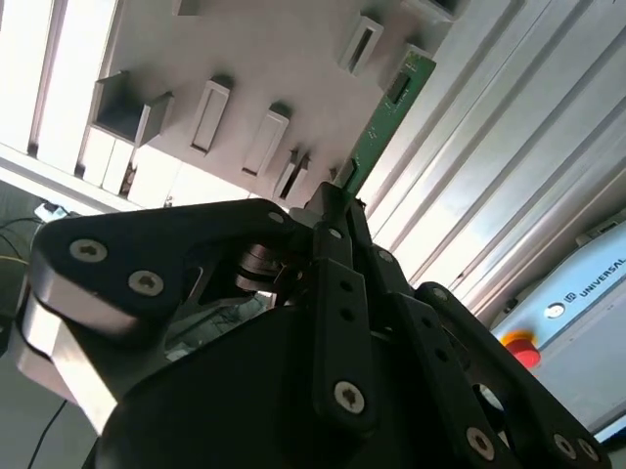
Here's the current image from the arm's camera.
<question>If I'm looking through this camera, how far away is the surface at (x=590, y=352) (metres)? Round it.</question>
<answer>0.38 m</answer>
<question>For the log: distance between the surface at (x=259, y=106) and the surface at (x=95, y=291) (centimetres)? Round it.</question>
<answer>25 cm</answer>
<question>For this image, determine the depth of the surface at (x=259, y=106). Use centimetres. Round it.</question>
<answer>29 cm</answer>
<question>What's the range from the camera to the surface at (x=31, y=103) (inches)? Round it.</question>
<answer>12 in</answer>
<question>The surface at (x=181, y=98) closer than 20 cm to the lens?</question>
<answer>No</answer>
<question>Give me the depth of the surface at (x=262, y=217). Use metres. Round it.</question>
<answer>0.11 m</answer>
